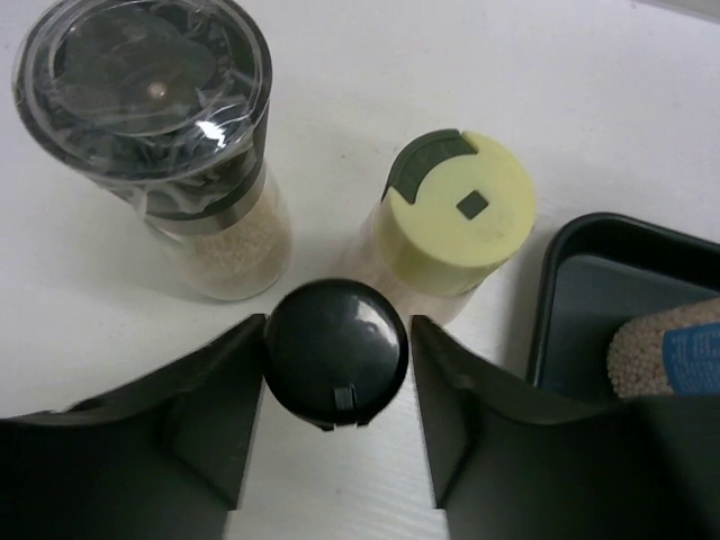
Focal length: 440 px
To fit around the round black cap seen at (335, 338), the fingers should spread 3.9 cm.
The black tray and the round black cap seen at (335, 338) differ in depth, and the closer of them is the round black cap.
